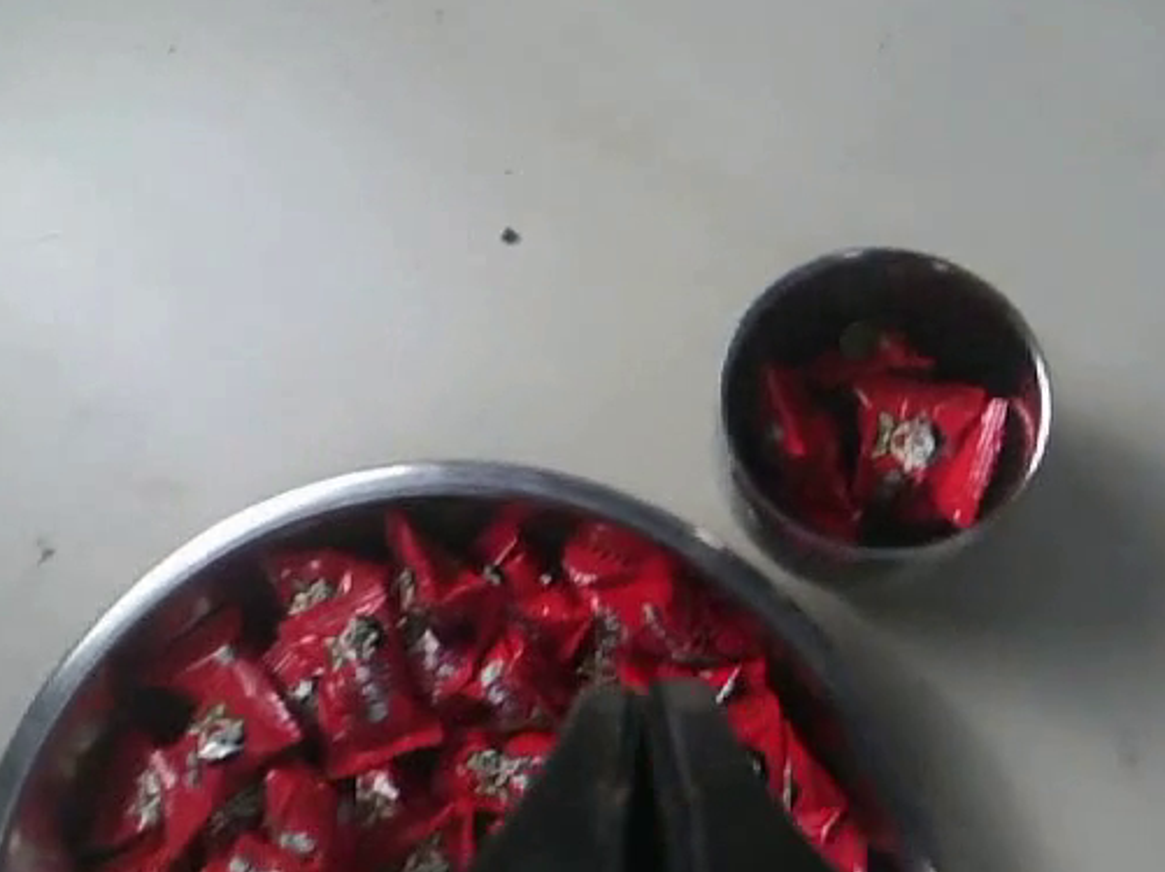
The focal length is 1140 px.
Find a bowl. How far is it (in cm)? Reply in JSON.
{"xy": [949, 312], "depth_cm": 24.4}
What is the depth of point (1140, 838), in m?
0.280
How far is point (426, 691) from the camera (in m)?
0.293
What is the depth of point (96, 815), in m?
0.296
